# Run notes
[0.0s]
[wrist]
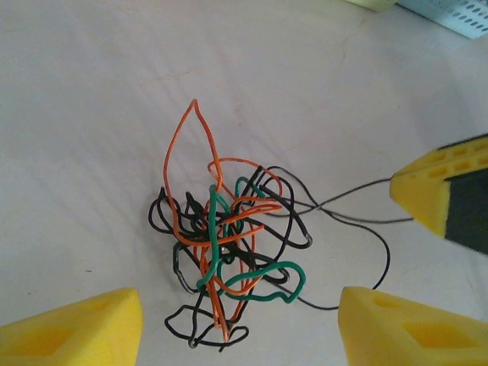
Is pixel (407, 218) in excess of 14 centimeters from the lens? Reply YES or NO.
YES.
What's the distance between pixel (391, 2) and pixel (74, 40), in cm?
31.2 centimeters.
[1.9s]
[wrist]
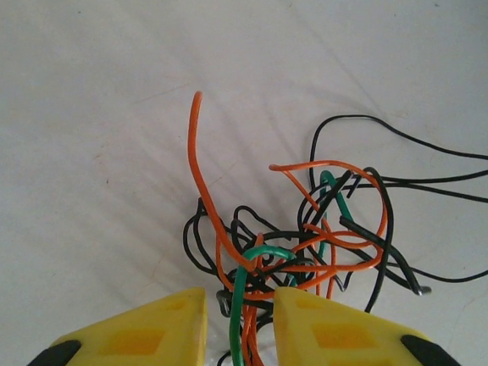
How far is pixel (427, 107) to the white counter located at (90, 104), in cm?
17.0 centimeters.
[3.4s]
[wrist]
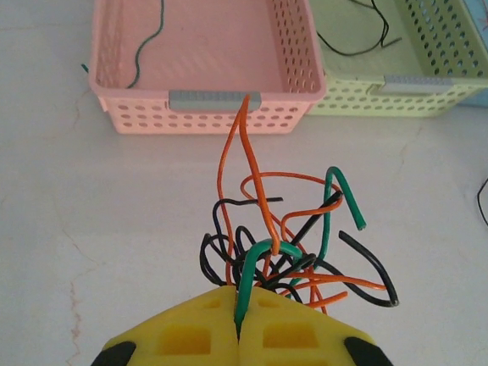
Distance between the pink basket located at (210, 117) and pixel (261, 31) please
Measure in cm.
18.1 centimeters.
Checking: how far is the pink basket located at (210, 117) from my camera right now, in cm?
32.2 centimeters.
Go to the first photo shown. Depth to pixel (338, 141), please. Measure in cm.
28.2 centimeters.
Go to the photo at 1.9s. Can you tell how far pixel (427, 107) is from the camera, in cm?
18.2 centimeters.
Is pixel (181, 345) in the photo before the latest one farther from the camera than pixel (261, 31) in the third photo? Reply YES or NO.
NO.
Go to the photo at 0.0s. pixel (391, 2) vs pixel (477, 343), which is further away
Pixel (391, 2).
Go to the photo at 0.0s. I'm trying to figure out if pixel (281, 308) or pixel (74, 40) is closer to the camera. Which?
Pixel (74, 40).
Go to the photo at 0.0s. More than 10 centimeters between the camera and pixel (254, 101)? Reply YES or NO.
YES.
